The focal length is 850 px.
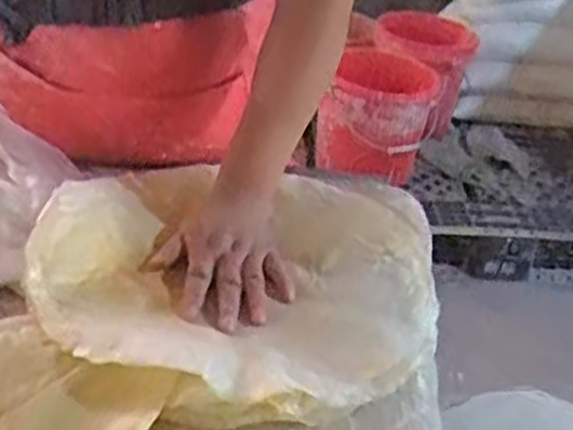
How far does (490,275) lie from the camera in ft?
6.665

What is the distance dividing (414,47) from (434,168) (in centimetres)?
31.8

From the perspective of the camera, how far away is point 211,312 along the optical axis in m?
0.732

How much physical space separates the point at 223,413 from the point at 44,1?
42.3 centimetres

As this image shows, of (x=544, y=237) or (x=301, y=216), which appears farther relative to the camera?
(x=544, y=237)

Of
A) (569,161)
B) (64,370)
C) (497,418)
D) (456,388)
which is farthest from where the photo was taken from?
(569,161)

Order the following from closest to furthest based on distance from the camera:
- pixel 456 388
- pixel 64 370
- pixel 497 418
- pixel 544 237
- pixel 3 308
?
pixel 64 370, pixel 3 308, pixel 497 418, pixel 456 388, pixel 544 237

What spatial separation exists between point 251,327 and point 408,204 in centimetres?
27.6

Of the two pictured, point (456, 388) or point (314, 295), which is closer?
point (314, 295)

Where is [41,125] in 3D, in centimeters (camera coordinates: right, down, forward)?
(-24.7, -9.0, 87.7)

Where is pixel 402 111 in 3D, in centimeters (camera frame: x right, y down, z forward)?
(25.3, -22.6, 183.7)

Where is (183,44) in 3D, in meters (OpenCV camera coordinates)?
(-0.102, -0.167, 0.850)

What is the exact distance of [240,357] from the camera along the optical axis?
2.228 feet

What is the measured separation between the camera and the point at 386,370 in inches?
27.17

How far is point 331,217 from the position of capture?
0.838 m

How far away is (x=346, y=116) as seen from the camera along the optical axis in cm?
187.1

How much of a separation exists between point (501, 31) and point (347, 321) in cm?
175.2

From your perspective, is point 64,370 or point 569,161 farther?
point 569,161

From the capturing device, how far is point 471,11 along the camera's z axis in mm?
2288

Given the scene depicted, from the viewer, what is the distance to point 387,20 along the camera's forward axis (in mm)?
2085

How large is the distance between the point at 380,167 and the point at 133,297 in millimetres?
1308

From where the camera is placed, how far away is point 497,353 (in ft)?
6.093

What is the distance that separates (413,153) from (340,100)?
0.895 feet
